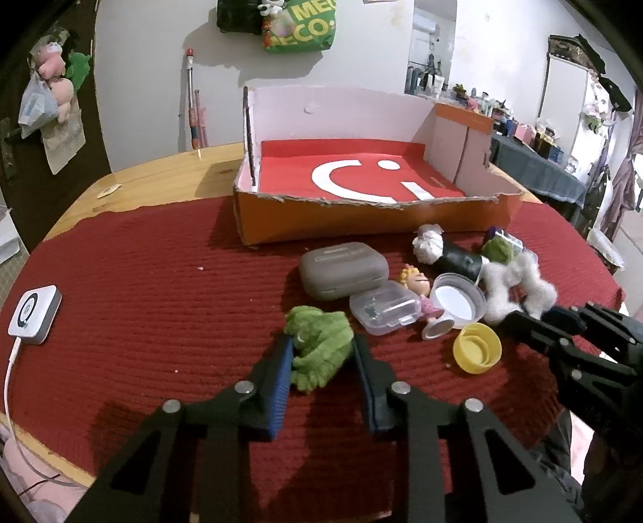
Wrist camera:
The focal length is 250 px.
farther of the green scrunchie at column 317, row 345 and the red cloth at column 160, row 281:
The red cloth.
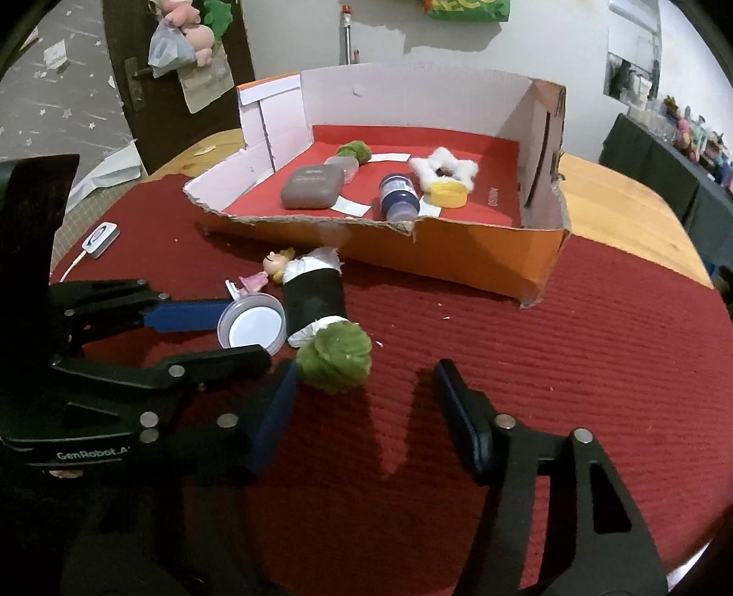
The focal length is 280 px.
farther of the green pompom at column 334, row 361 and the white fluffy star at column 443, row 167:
The white fluffy star.
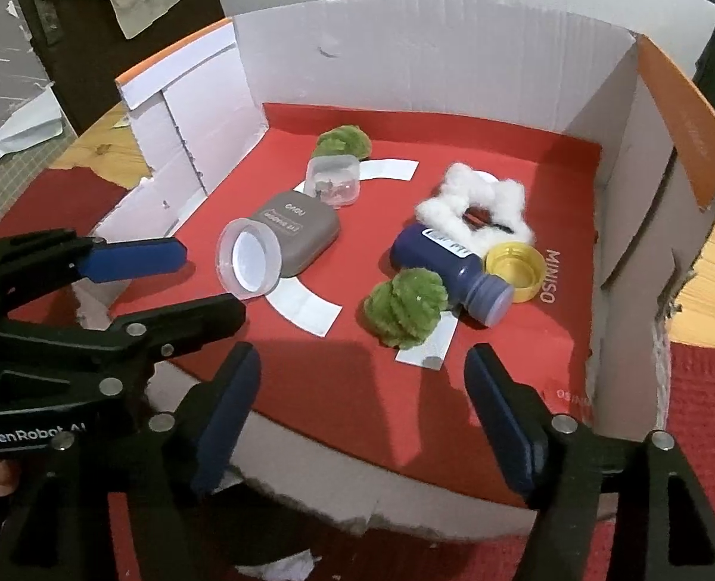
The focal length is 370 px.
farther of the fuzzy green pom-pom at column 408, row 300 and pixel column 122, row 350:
The fuzzy green pom-pom at column 408, row 300.
